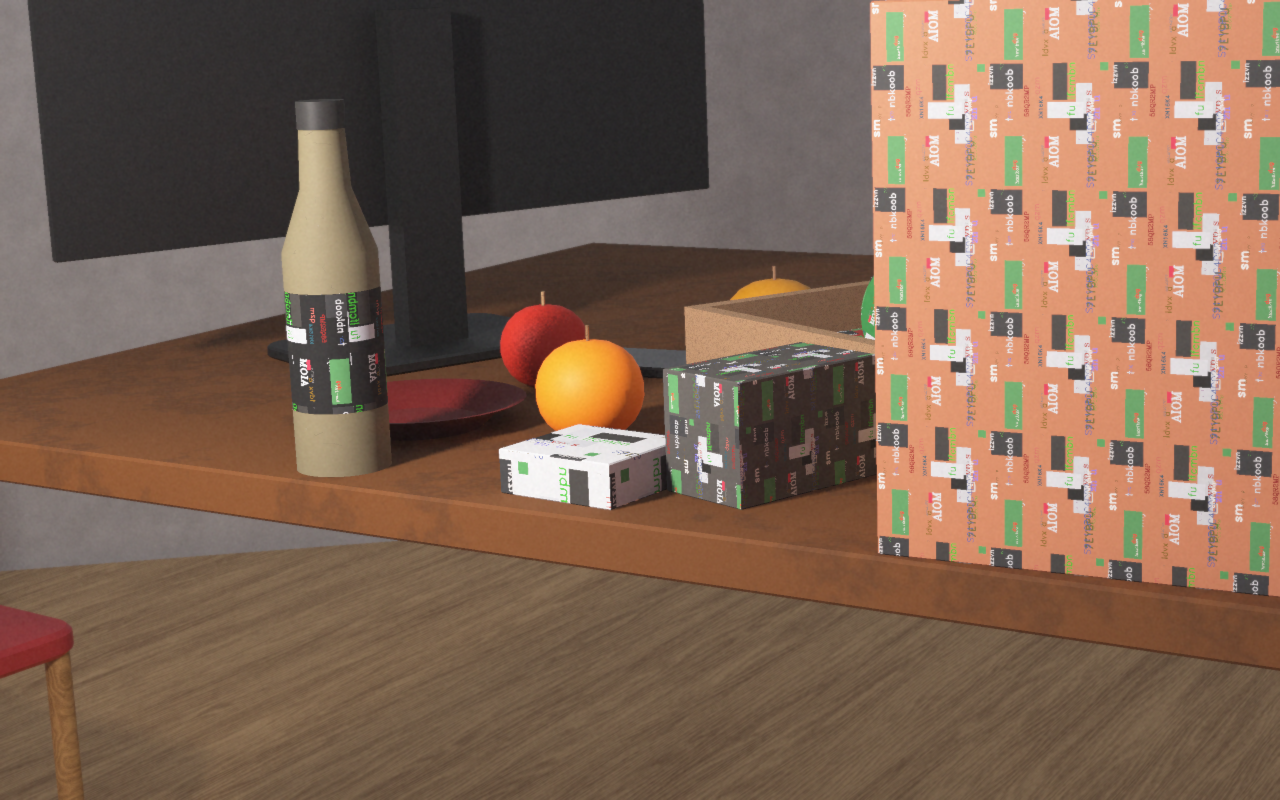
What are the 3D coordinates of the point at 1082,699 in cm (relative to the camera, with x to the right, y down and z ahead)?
(69.5, 47.0, 318.2)

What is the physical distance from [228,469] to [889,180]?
50.5cm

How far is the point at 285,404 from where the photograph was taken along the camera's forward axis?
4.891 ft

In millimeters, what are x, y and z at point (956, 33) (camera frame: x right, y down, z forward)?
(153, -177, 976)

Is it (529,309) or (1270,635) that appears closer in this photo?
(1270,635)

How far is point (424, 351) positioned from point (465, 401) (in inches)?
7.92

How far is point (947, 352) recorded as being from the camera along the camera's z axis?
3.315 feet

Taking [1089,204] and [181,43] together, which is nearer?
[1089,204]

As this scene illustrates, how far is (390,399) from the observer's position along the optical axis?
1.445 meters

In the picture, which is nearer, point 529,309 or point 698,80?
point 529,309

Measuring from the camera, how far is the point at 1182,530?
971 mm

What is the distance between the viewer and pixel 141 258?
4051 mm

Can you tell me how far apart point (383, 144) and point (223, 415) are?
296 millimetres

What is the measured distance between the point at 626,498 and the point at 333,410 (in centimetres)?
20.7

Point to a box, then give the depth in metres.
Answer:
(586, 466), 1.162 metres

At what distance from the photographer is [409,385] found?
146.2cm

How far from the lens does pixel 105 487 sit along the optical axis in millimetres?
1354

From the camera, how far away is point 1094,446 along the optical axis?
3.227ft
